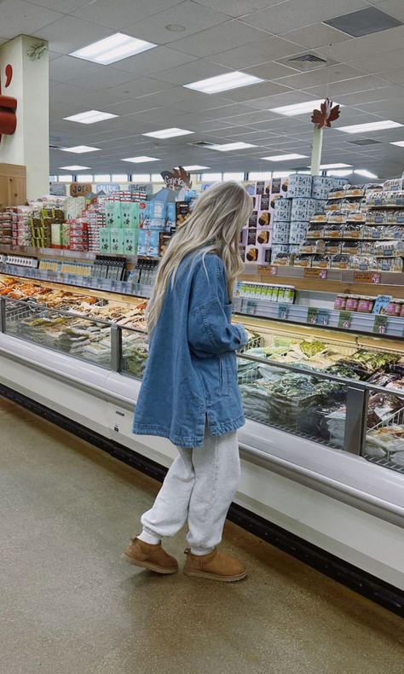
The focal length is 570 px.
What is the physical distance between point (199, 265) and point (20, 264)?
158 inches

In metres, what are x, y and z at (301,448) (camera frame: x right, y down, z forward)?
(0.43, 0.48, 2.47)

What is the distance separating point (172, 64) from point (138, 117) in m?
3.62

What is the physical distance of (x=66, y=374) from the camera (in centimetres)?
386

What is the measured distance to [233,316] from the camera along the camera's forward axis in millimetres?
3525

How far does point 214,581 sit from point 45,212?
388cm

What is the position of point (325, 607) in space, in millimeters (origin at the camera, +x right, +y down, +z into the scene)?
(505, 1109, 2348)

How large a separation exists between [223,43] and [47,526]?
6064mm

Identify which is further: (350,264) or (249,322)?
(249,322)

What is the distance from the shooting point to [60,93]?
379 inches

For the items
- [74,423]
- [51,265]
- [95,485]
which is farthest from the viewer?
[51,265]

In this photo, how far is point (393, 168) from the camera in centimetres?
1597

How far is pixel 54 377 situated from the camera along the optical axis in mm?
4004

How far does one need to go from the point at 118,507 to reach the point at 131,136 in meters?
11.6

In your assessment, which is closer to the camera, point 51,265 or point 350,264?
point 350,264

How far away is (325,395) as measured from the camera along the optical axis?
261 centimetres

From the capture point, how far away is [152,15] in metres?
6.12

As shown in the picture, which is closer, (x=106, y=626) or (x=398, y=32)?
(x=106, y=626)

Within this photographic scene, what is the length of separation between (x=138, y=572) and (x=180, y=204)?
2.36 metres

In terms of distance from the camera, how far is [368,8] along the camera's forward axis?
575 centimetres

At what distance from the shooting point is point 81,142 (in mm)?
14203

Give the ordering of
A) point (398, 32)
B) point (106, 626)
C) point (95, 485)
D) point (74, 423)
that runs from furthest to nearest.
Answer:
point (398, 32) > point (74, 423) > point (95, 485) > point (106, 626)

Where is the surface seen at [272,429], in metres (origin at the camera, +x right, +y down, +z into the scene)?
(0.33, 0.43, 2.65)
